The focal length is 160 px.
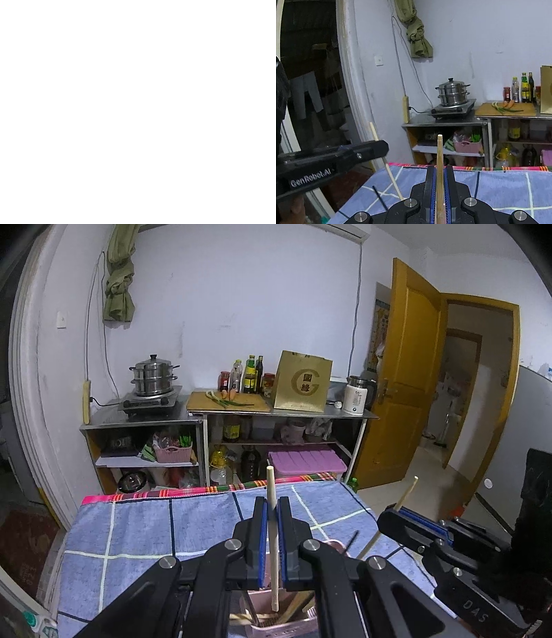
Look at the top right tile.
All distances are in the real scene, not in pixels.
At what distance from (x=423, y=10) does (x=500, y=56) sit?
38.17 inches

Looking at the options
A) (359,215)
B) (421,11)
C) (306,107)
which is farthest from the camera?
(306,107)

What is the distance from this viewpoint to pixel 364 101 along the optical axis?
3.967 feet

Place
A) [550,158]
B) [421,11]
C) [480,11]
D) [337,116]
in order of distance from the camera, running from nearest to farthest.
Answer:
[550,158], [480,11], [421,11], [337,116]

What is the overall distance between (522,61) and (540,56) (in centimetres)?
18.8

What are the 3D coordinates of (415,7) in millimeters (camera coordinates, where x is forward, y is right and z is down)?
(1558, -34, -1210)

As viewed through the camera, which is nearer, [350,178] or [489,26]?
[489,26]

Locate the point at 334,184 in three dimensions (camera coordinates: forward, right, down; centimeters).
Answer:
(188.4, -114.6, 95.6)

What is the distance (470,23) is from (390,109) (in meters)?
1.101

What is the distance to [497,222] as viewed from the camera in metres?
0.054

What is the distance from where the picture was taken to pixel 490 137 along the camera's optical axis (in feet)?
3.460

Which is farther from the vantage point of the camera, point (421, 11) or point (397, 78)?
point (421, 11)

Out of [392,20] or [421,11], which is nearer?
[392,20]

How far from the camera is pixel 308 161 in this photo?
0.089 m

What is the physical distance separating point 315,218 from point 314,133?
2.630 m

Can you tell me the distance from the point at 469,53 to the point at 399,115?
885 millimetres

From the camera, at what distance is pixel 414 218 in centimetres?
6.6

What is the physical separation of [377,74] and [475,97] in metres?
0.934

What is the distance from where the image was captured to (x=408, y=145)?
4.945 feet

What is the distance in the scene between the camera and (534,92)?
3.585ft

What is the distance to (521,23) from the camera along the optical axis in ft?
3.395

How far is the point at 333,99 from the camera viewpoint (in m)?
2.994

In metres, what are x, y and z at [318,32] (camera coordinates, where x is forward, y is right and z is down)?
(2.375, -1.853, -1.549)
